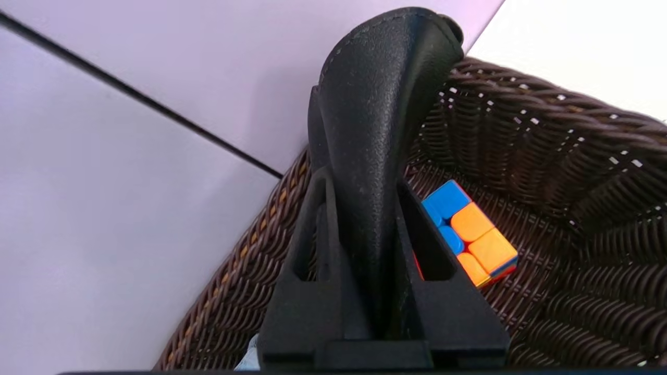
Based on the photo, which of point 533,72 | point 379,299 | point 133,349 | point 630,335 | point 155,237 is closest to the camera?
point 379,299

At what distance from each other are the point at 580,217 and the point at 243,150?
20.9 centimetres

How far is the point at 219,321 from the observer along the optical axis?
21.8cm

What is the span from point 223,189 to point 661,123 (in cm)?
20.8

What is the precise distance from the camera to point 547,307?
214mm

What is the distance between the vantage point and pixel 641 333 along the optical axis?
13.8 centimetres

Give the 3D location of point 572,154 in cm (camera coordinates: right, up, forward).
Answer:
(12.2, 1.8, 16.9)

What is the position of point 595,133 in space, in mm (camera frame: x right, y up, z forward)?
(118, 25, 150)

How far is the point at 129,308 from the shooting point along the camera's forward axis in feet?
0.631

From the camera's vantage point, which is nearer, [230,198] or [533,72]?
[230,198]

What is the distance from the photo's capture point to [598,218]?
0.194 m

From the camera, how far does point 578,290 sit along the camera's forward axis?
0.195 m

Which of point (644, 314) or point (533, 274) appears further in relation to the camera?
point (533, 274)

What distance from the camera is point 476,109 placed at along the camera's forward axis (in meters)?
0.190

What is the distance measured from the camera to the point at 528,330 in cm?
21.4

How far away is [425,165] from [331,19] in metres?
0.142

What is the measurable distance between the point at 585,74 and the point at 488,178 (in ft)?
0.381

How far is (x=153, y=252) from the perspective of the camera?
0.184m

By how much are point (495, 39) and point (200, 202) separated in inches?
11.12

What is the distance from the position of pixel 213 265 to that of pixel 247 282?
2.5 cm

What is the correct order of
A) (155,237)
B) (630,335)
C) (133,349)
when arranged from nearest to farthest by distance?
1. (630,335)
2. (155,237)
3. (133,349)

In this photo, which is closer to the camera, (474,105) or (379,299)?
(379,299)

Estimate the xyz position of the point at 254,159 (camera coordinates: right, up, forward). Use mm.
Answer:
(-46, 18, 198)
